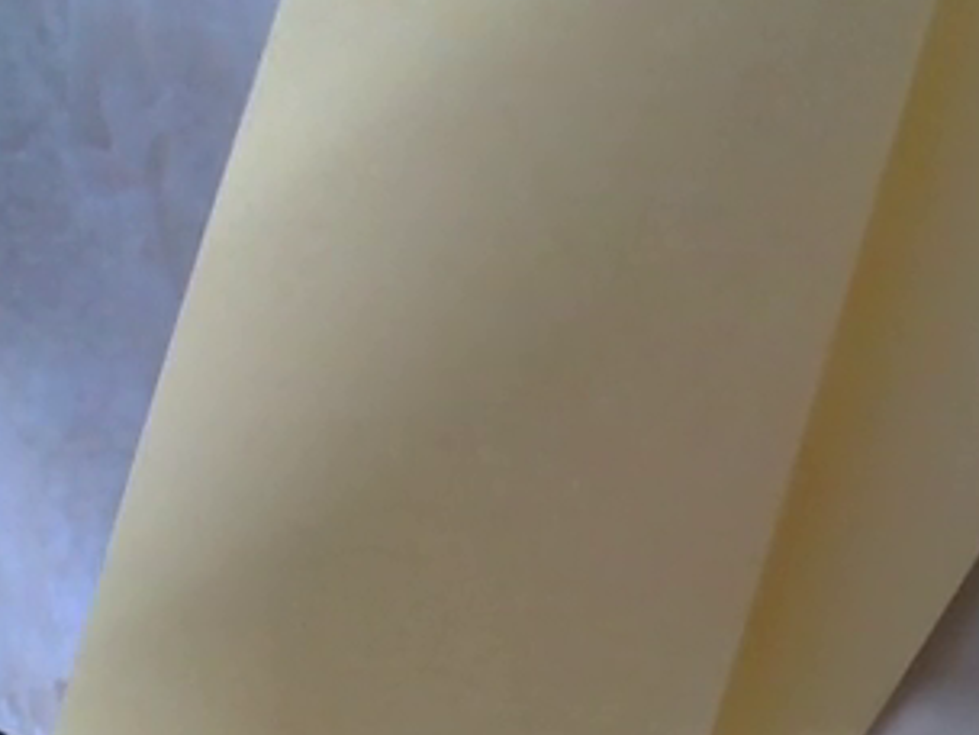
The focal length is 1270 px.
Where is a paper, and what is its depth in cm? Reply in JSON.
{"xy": [571, 124], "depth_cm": 9.2}
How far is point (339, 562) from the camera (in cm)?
10.3
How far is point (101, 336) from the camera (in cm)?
20.0
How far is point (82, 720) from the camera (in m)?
0.11
